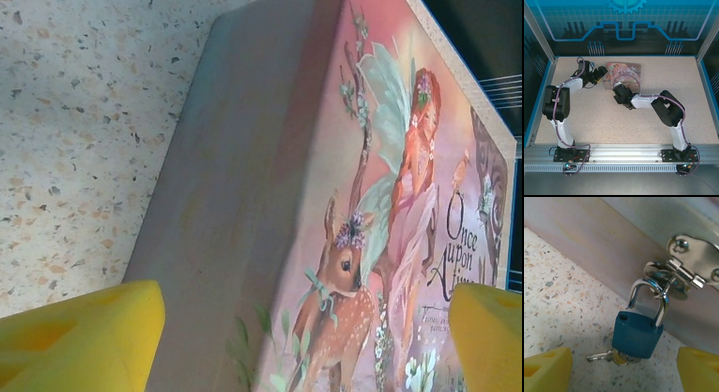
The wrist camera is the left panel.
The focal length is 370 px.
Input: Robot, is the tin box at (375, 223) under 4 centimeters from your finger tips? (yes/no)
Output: No.
